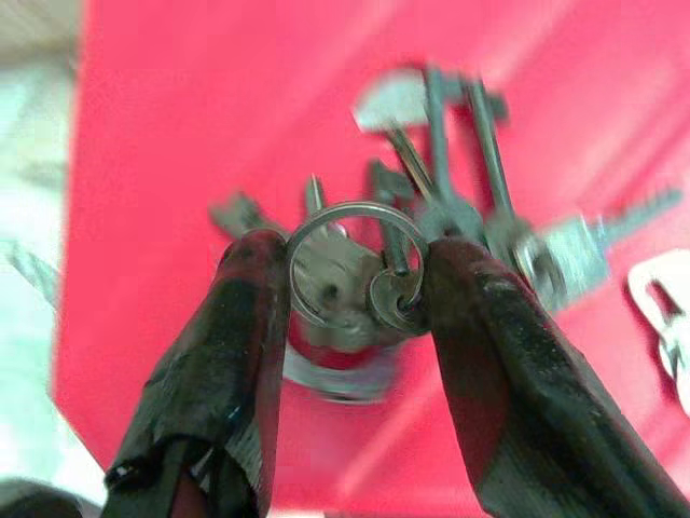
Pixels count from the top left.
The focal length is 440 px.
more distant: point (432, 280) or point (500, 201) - point (500, 201)
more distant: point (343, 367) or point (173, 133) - point (173, 133)
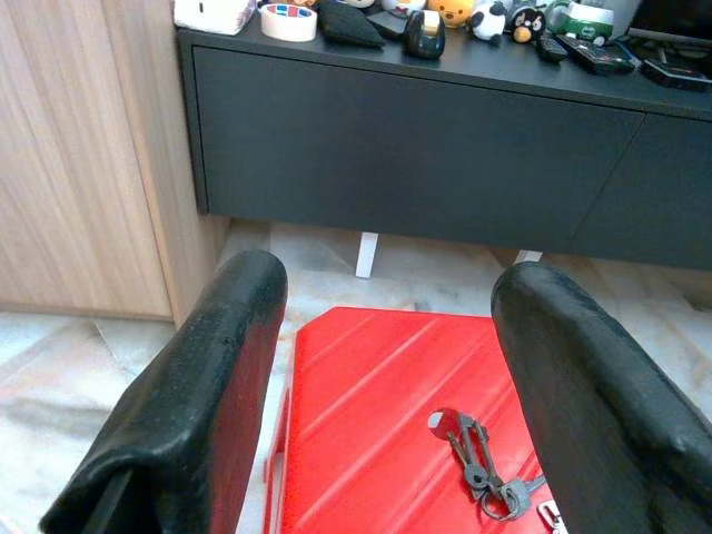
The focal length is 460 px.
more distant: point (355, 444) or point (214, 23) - point (214, 23)
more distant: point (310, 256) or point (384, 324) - point (310, 256)
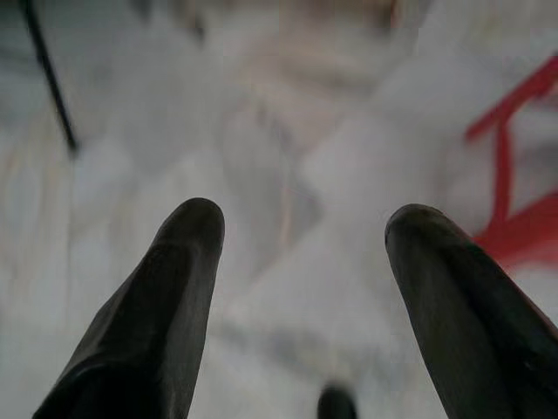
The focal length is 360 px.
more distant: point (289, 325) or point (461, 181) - point (461, 181)
